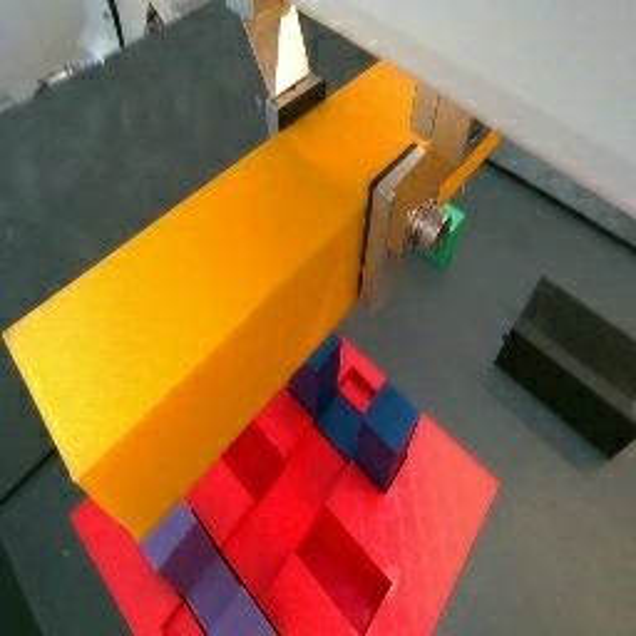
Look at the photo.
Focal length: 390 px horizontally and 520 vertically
How much farther off is the point at (x=517, y=152) than the point at (x=195, y=326)? Give it in cm. Number only. Answer: 45.0
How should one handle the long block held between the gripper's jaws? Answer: It should be held firmly and kept steady so that it does not slip or strike the pieces beneath it.
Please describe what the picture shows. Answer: The picture shows a gripper holding a long yellow-orange block above a red base with recesses and blue and purple pieces, with a black block and a small green object also resting on the dark grey surface.
Estimate depth: the point at (x=624, y=249). Give it in cm. Number only. Answer: 48.5
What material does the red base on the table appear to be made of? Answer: The red base appears to be made of plastic.
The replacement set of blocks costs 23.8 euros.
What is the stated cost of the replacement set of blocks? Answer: The replacement set of blocks costs 23.8 euros.
What depth would a depth sensor at the camera report for the spot seen at (x=279, y=510)? Give it in cm. Number only. Answer: 29.7
